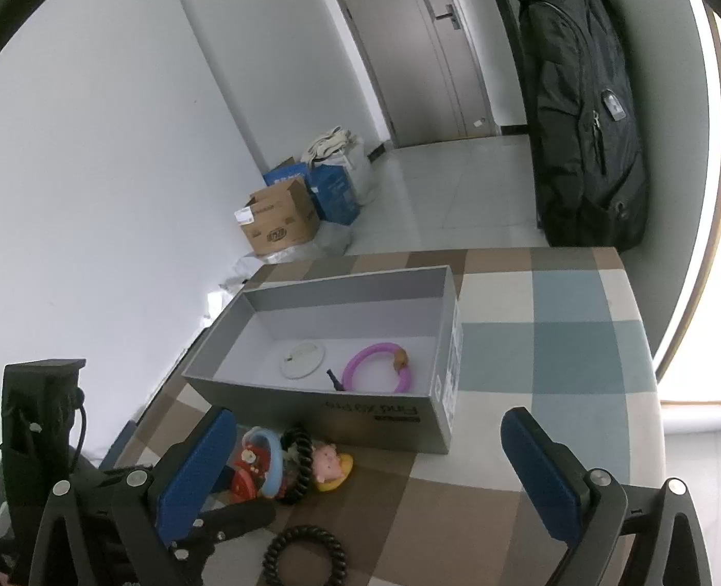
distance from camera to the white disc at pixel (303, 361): 10.3 inches
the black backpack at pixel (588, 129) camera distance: 10.6 inches
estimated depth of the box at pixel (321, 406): 6.2 inches
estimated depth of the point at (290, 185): 43.9 inches
